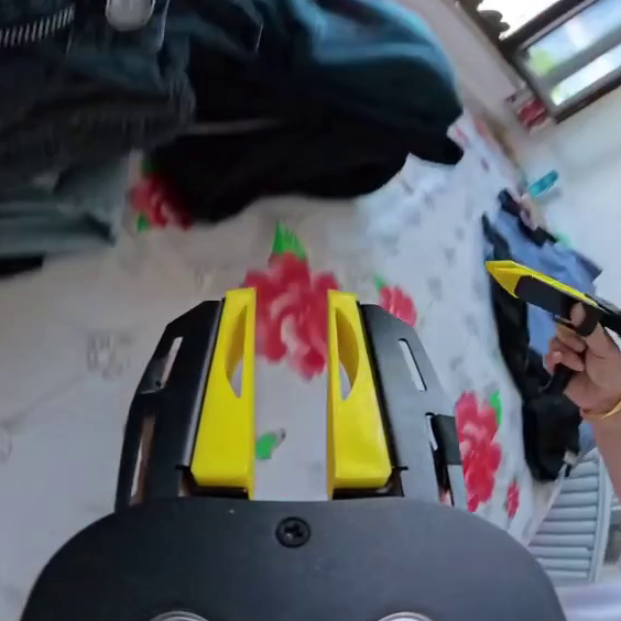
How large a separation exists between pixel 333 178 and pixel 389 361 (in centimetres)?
31.0

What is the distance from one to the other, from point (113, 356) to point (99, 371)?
0.02m

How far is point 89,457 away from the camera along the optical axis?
16.6 cm

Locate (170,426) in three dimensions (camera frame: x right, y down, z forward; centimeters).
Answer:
(-3.4, 2.9, 6.9)

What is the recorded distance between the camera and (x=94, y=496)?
0.16 m

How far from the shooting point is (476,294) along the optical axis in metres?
0.55

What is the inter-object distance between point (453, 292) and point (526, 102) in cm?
180.6

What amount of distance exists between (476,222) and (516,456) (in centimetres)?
54.1

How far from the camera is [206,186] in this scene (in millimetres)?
254

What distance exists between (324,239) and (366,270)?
6.8 centimetres

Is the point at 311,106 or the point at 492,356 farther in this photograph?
the point at 492,356

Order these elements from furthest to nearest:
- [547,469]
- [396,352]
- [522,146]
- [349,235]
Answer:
[522,146] → [547,469] → [349,235] → [396,352]

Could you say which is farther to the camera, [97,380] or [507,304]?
[507,304]

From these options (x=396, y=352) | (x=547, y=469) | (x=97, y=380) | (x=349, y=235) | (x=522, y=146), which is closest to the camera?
(x=396, y=352)

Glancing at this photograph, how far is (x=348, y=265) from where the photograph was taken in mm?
368

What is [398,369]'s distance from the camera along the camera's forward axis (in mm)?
88

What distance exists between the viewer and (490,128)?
1574 mm

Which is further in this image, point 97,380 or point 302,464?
point 302,464

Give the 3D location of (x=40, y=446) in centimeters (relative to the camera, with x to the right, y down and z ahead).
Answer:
(-17.9, 9.4, 14.7)

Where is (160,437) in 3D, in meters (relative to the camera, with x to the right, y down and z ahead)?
(-0.036, 0.031, 0.066)

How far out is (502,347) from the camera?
55.4cm

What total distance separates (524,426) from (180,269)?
2.212ft

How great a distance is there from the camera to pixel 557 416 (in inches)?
19.52
